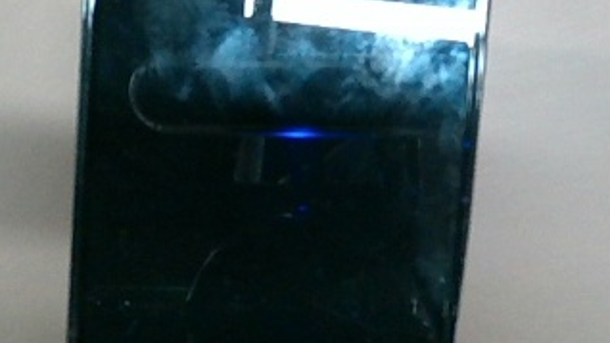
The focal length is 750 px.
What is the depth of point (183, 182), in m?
0.130
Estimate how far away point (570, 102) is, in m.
0.206
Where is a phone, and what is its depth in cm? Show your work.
Position in the image: (284, 87)
Edge pixels: (71, 266), (458, 285)
Apparent size = sqrt((458 - 71)^2 + (285 - 266)^2) = 387 px
Physical size: about 6.9 cm
Depth = focal length * physical size / apparent size = 750 * 6.9 / 387 = 13.4 cm
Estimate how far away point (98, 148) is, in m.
0.130
